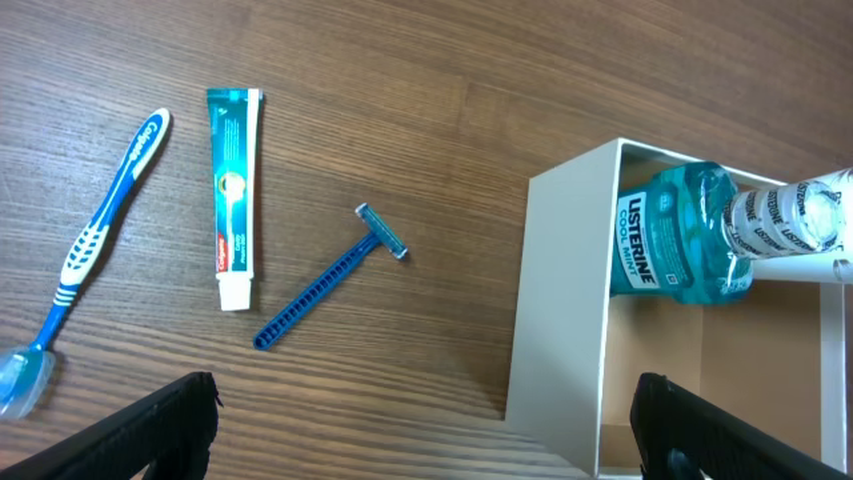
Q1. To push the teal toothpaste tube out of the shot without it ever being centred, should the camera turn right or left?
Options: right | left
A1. right

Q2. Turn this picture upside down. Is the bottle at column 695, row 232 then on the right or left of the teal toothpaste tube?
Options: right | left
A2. left

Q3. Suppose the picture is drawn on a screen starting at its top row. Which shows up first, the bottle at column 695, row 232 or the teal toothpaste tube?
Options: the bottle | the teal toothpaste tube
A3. the teal toothpaste tube

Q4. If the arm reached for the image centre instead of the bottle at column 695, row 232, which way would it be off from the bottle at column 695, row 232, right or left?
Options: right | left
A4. left

